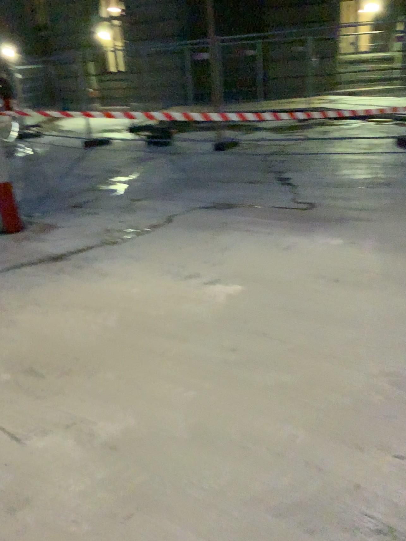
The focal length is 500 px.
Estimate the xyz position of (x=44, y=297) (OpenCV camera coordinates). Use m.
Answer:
(-1.14, 0.19, 3.66)

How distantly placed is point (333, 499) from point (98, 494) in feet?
2.77

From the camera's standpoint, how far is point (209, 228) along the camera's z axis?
16.3ft

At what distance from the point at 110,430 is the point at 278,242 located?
2621 mm

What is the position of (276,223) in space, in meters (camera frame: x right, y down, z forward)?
(0.72, -0.46, 4.95)

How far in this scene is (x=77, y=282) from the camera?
386 centimetres

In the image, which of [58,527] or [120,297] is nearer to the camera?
[58,527]

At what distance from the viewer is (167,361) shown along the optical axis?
8.82 feet

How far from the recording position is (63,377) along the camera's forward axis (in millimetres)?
2626

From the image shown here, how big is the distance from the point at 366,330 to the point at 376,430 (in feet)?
2.87

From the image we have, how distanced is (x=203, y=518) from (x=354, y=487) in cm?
55

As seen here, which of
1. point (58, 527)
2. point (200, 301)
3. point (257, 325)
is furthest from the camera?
point (200, 301)

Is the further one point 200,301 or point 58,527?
point 200,301

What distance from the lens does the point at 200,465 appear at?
195 cm

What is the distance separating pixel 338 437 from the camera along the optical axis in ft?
6.65

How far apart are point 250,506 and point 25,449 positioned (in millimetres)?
985

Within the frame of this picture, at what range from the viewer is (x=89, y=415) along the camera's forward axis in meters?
2.31

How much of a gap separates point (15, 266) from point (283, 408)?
9.59ft

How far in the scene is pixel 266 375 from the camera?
248 centimetres

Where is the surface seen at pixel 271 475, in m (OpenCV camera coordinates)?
(0.25, 0.76, 1.87)

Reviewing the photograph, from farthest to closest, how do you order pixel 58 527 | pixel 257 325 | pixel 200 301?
pixel 200 301
pixel 257 325
pixel 58 527

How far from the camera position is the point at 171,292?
11.7ft

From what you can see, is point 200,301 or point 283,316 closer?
point 283,316
